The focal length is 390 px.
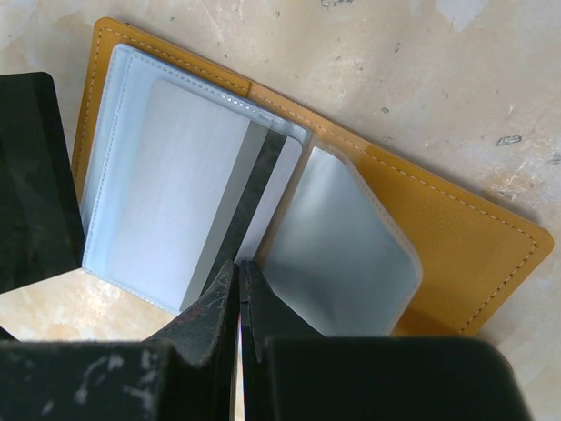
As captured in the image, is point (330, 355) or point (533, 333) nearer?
point (330, 355)

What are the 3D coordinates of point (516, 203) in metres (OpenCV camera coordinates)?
(0.069, -0.002, 0.120)

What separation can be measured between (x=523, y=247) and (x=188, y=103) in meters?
0.114

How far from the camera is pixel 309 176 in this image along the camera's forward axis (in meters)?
0.131

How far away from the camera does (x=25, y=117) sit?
0.387 ft

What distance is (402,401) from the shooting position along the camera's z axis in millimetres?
31

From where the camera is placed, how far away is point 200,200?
14.1cm

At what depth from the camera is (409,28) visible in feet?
0.370

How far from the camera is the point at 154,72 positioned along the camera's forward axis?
129 millimetres

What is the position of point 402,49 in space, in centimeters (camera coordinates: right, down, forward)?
(3.5, -4.6, 11.5)

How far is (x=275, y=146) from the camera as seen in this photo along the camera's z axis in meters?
0.129

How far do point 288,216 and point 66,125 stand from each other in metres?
0.100

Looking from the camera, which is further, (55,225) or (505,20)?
(55,225)

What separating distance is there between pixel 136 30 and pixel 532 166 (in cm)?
13.2

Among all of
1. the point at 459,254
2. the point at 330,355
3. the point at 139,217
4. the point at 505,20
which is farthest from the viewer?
the point at 139,217

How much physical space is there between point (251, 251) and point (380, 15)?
87 millimetres

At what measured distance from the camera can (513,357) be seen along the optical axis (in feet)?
0.445

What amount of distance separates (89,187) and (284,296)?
0.087m

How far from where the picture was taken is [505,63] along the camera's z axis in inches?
4.31

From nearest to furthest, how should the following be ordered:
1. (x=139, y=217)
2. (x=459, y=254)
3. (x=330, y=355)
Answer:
(x=330, y=355) → (x=459, y=254) → (x=139, y=217)

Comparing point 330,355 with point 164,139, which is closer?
point 330,355

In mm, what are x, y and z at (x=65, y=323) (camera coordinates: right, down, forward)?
(-113, 59, 198)

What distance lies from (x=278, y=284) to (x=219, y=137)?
0.190ft
